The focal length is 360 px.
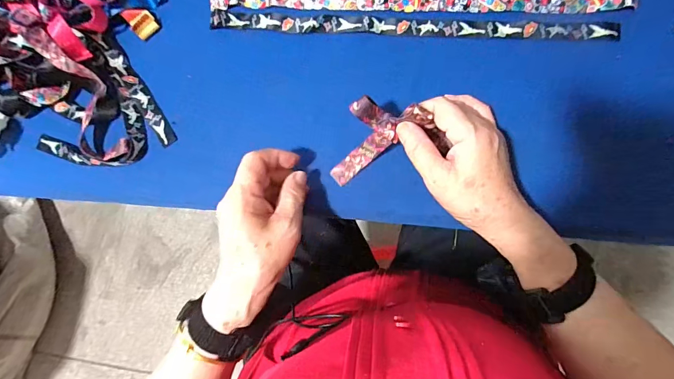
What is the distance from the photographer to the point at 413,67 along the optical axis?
384mm

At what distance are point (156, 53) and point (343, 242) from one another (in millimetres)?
372

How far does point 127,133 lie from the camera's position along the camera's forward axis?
42.4 cm

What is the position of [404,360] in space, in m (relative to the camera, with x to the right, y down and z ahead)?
(0.044, 0.108, 0.231)

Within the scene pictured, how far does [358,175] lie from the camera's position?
383 millimetres

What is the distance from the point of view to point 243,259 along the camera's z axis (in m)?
0.32

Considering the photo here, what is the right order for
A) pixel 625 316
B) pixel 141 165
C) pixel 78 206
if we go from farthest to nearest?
pixel 78 206 > pixel 141 165 > pixel 625 316

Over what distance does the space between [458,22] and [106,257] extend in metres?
1.32

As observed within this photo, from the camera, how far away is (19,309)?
111.4 centimetres

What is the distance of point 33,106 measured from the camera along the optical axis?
44.2 cm

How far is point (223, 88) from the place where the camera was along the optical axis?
42.3 cm

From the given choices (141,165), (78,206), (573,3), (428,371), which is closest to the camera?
(428,371)

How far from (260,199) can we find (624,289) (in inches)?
44.30

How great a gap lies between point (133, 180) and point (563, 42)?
0.49m

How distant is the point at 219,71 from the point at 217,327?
0.28 metres

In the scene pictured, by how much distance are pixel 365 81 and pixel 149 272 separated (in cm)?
112.9

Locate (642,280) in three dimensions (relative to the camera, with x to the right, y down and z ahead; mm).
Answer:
(852, 252, 962)

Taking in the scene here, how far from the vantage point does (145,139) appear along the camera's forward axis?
0.43 m

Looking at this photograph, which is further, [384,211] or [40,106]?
[40,106]

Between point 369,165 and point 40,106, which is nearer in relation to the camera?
point 369,165

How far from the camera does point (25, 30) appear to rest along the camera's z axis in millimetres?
410

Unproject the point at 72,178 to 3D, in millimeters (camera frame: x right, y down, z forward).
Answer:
(-309, -14, 451)

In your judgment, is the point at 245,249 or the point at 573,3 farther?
the point at 573,3
